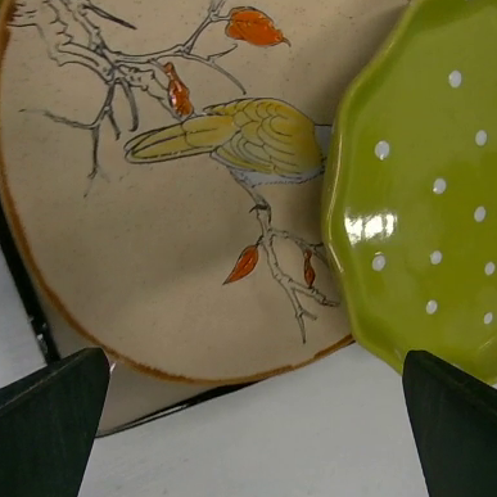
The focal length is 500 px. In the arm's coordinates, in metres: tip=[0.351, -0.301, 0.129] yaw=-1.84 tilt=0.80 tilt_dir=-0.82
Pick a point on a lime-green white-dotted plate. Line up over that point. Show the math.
Lime-green white-dotted plate: at (482, 136)
Spot straight below the gripper: (176, 304)
Error right in the image ≈ 0.144 m
Error up in the image ≈ 0.074 m
Image right, in the arm's axes = (cos(yaw), sin(yaw)) = (cos(-1.84), sin(-1.84)) = (-0.266, -0.964)
Image up, in the arm's axes = (-sin(yaw), cos(yaw)) = (0.964, -0.266)
Move = error right × image right + error up × image up = 0.144 × (-0.266, -0.964) + 0.074 × (0.964, -0.266) = (0.033, -0.159) m
Goal = tip + move = (0.351, -0.301) + (0.033, -0.159) = (0.384, -0.460) m
Distance to move = √(0.033² + (-0.159)²) = 0.162 m
Lined up before moving (within 0.02 m)? 0.162 ≥ 0.02, so no
